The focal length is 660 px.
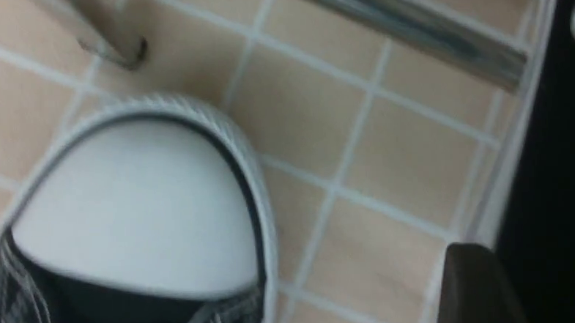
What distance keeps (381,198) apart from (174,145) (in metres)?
0.089

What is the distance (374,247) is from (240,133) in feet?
0.209

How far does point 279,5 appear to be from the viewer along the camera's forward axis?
241mm

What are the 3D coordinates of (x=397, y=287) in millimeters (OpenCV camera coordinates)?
(40, 46, 241)

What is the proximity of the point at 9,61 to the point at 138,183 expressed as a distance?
0.085 meters

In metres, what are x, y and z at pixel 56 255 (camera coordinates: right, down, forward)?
(-0.061, 0.025, 0.181)

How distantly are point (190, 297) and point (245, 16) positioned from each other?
10.8 centimetres

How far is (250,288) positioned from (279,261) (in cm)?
4.8

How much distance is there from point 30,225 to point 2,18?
8.6cm

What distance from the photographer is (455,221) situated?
245mm

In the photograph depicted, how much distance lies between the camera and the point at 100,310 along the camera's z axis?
0.579 ft

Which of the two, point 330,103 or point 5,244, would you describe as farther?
point 330,103

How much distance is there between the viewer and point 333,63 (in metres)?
0.242

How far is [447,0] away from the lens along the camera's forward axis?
247mm

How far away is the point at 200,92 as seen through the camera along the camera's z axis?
236 millimetres

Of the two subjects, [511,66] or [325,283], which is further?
[325,283]

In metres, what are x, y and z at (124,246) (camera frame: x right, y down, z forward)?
(-0.043, 0.023, 0.180)

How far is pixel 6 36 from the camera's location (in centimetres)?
23.2

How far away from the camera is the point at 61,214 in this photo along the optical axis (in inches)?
7.22

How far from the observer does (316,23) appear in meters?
0.242

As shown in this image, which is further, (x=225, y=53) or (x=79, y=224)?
(x=225, y=53)
